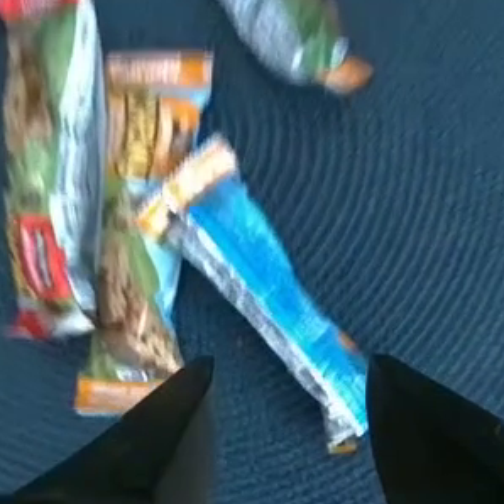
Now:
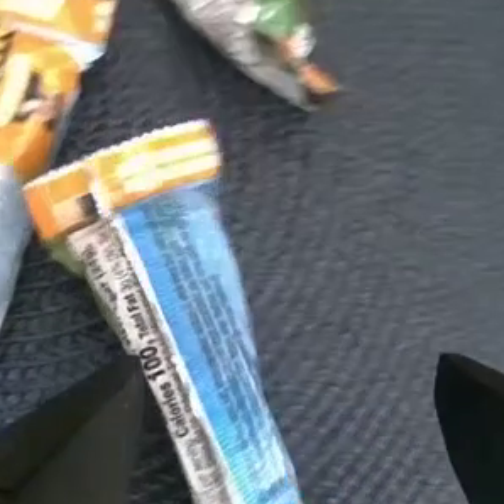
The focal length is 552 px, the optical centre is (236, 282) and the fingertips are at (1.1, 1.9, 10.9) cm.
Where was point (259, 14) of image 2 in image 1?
[304, 54]
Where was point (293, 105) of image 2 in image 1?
[338, 99]
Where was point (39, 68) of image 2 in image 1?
[176, 117]
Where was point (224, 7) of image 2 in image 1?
[280, 51]
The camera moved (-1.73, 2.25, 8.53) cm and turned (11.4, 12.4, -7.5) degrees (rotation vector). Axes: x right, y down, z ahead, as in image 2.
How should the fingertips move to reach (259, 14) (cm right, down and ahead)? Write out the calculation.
Same point in image 1: (304, 54)
Lens distortion: small
With the camera's turn undone = (304, 54) rotated by (-11.4, -12.4, 7.5) degrees = (204, 178)
Parallax in y = 178 − 14 = 164 px
Pixels from centre = 178 − 282 = -104 px
Depth = (focal length × move down − pixels from centre × move ahead) ÷ parallax = (552 × 2.25 − (-104) × 8.53) ÷ 164 = (1242 − (-887.12)) ÷ 164 = 2129.12 ÷ 164 = 13.0 cm
Right of the camera = (x − centre x) × depth ÷ focal length = (259 − 236) × 13.0 ÷ 552 = 0.5 cm
Down from the camera = (y − centre y) × depth ÷ focal length = (14 − 282) × 13.0 ÷ 552 = -6.3 cm
Offset = (right, down, depth) − fingertips = (0.5, -6.3, 13.0) − (1.1, 1.9, 10.9) = (-0.6, -8.2, 2.1) cm
If I closed now, would that point be between the fingertips? no
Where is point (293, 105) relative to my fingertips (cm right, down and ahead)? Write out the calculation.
Same point in image 1: (338, 99)
Lens distortion: small
With the camera's turn undone = (338, 99) rotated by (-11.4, -12.4, 7.5) degrees = (230, 223)
Parallax in y = 223 − 105 = 118 px
Pixels from centre = 223 − 282 = -59 px
Depth = (focal length × move down − pixels from centre × move ahead) ÷ parallax = (552 × 2.25 − (-59) × 8.53) ÷ 118 = (1242 − (-503.27)) ÷ 118 = 1745.27 ÷ 118 = 14.8 cm
Right of the camera = (x − centre x) × depth ÷ focal length = (293 − 236) × 14.8 ÷ 552 = 1.5 cm
Down from the camera = (y − centre y) × depth ÷ focal length = (105 − 282) × 14.8 ÷ 552 = -4.7 cm
Offset = (right, down, depth) − fingertips = (1.5, -4.7, 14.8) − (1.1, 1.9, 10.9) = (0.4, -6.6, 3.9) cm
If I closed now, would that point be between the fingertips? no
